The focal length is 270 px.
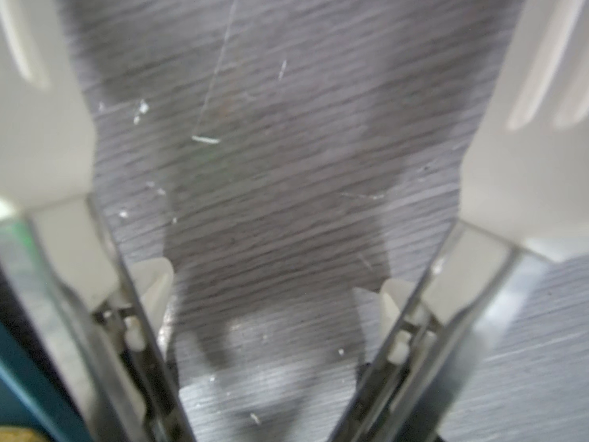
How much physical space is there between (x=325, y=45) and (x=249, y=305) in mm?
74

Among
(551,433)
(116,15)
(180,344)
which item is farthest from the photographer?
(551,433)

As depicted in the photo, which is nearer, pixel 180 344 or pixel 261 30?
pixel 261 30

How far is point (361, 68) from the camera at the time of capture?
71 mm

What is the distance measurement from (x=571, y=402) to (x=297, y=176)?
0.454ft

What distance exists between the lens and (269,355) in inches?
3.69

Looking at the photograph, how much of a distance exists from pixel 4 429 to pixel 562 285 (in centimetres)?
19.2

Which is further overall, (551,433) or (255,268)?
(551,433)

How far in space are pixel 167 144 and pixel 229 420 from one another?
97mm

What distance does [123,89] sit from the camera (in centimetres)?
6.5

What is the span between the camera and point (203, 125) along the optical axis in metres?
0.07

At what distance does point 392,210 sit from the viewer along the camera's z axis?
0.08 meters

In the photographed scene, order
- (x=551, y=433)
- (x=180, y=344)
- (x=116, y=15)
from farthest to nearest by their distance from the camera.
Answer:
1. (x=551, y=433)
2. (x=180, y=344)
3. (x=116, y=15)

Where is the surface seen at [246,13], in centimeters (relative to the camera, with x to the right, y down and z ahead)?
(-1.2, -4.7, 6.4)

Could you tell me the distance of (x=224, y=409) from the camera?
0.10 meters

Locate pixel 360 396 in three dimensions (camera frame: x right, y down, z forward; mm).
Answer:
(15, 38, 63)

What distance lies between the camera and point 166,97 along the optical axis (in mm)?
67

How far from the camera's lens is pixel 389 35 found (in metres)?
0.07

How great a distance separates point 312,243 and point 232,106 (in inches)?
1.72

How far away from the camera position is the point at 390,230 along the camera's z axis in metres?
0.09

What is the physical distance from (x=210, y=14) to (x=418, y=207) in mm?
74

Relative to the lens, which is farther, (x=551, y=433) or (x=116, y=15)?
(x=551, y=433)

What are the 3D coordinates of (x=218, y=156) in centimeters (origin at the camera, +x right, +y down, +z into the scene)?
(-2.1, -1.7, 7.3)
